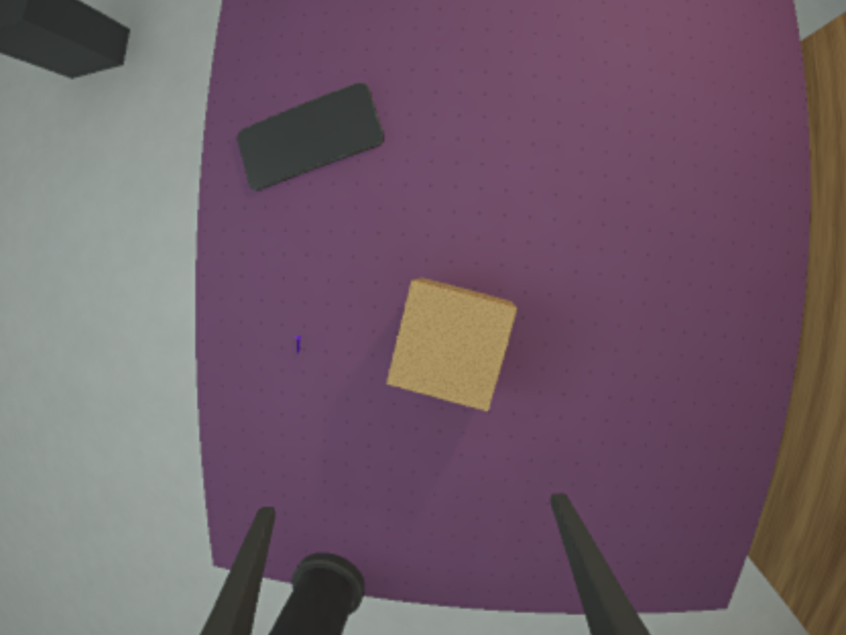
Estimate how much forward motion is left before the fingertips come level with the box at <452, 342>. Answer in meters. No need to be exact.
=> Around 0.28 m to go.
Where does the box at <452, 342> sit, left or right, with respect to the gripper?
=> My answer: right.
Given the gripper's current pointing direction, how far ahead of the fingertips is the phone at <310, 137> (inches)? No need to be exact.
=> Roughly 16 in.
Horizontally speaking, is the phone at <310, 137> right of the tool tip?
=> no
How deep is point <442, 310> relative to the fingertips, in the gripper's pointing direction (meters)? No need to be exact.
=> 0.28 m more.
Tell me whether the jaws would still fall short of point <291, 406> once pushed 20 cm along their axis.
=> yes
